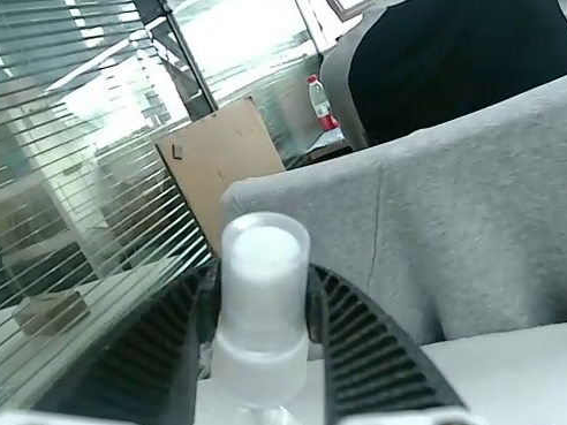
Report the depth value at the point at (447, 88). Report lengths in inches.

about 26.9 inches

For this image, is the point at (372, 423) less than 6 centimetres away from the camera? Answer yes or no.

no

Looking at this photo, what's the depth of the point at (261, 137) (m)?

about 1.164 metres

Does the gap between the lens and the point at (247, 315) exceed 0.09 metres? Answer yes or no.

yes

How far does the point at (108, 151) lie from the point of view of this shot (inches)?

about 34.4 inches

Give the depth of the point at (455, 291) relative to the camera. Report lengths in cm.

about 43.8 centimetres

